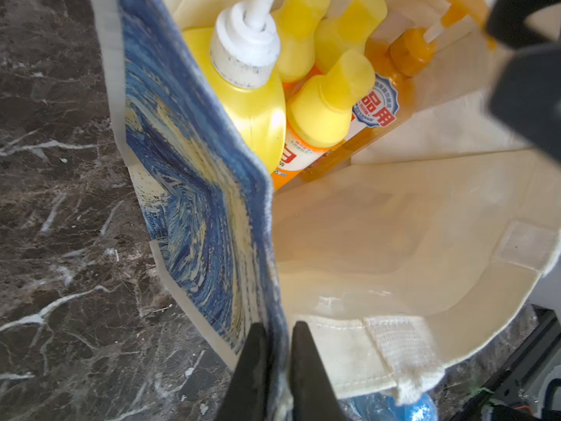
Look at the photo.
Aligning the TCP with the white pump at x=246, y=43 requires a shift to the left.
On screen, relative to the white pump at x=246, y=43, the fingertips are lower.
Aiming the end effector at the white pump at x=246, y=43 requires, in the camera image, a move up.
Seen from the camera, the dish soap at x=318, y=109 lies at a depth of 7.1 inches.
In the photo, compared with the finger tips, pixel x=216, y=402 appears lower.
